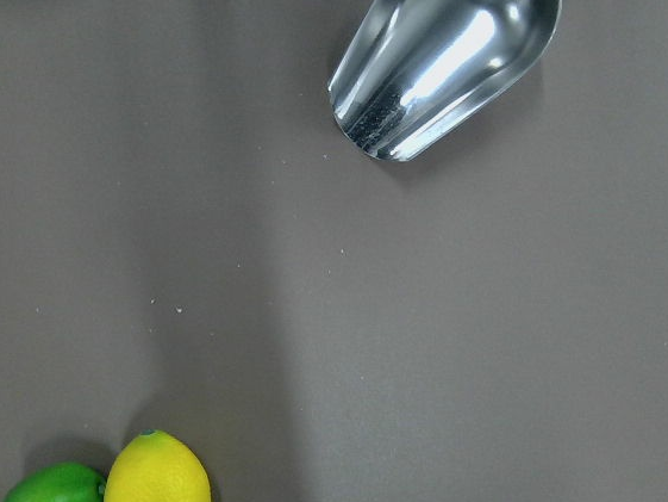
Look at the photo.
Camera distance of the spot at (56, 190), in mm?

370mm.

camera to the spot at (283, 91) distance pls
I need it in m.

0.359m.

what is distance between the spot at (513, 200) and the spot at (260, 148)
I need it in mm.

168mm.

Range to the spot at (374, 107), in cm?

34.2cm.

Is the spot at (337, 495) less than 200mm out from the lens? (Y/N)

N.

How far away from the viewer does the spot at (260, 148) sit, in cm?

36.2cm.

